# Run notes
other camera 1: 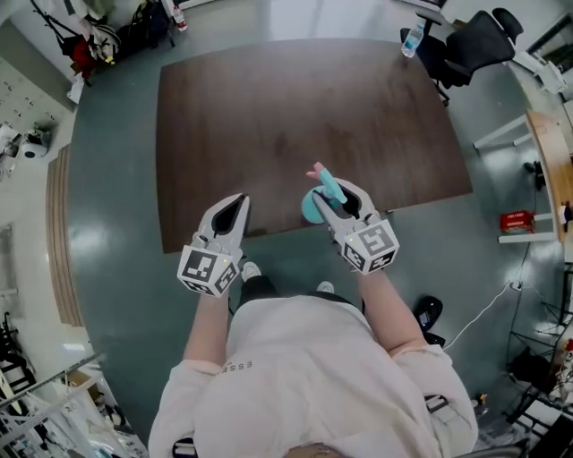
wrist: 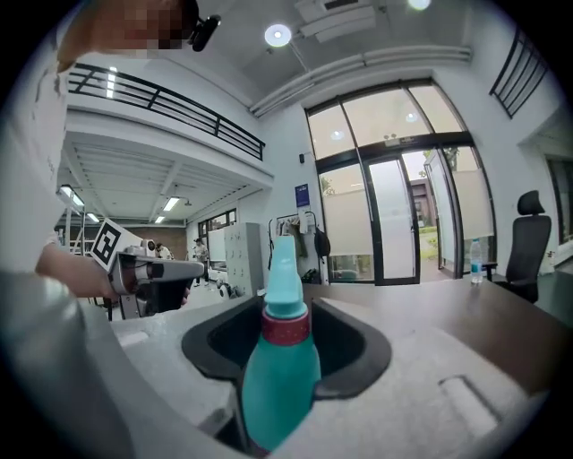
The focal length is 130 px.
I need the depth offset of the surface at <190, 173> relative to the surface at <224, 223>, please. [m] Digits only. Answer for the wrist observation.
-2.11
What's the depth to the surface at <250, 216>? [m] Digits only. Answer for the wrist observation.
3.38
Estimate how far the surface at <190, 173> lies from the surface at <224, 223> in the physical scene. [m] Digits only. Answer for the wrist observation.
2.30
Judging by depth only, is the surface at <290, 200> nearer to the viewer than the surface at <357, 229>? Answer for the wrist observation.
No
